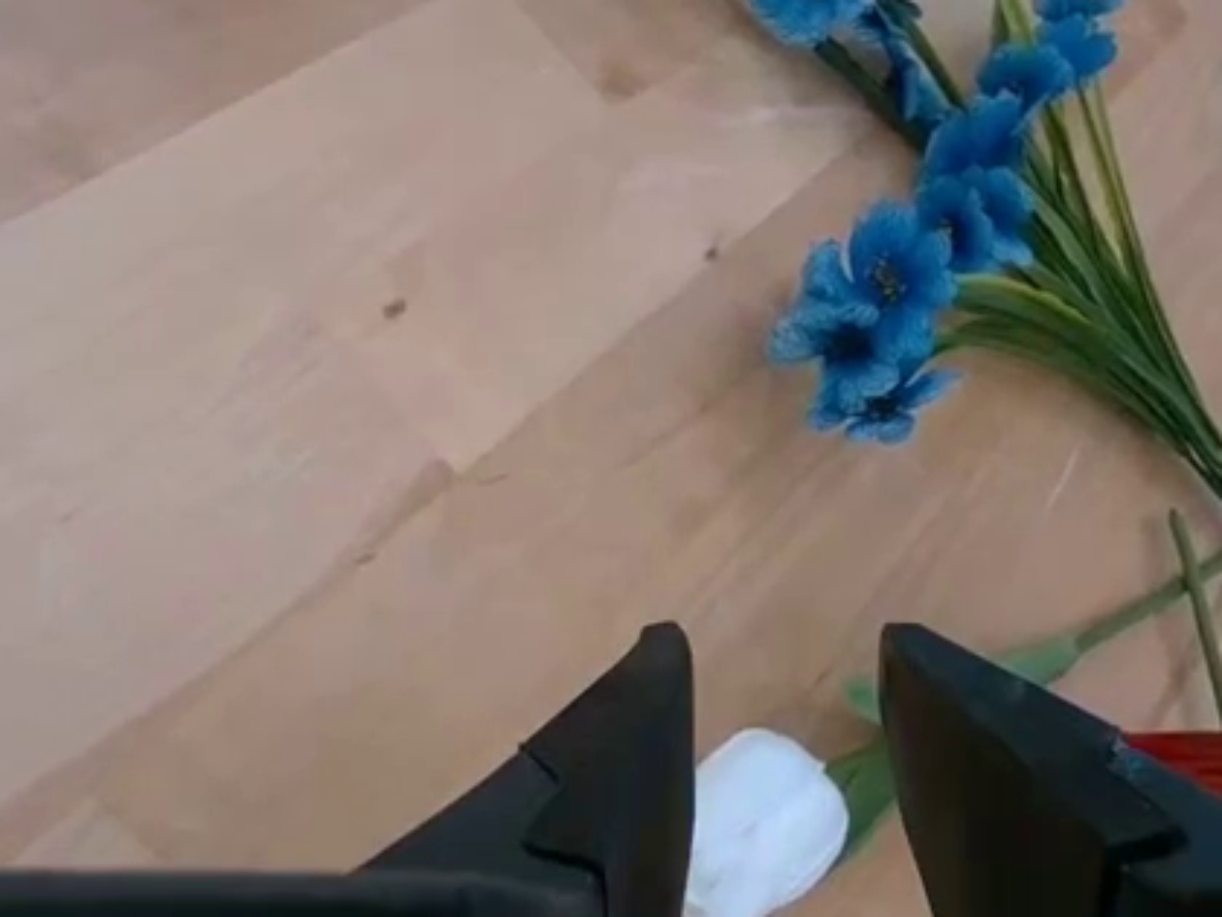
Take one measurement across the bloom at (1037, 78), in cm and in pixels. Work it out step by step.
Actual span ~ 2.7 cm
Endpoints: (979, 78), (1072, 78)
Apparent span = 1072 - 979 = 93 px
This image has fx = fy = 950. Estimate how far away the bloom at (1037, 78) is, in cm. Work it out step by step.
Distance = focal length * actual span / apparent span = 950 * 2.7 / 93 = 27.6 cm
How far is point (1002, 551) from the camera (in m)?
0.28
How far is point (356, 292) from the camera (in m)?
0.22
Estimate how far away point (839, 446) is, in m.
0.27
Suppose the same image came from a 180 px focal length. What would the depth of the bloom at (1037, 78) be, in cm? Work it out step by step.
Distance = focal length * actual span / apparent span = 180 * 2.7 / 93 = 5.2 cm
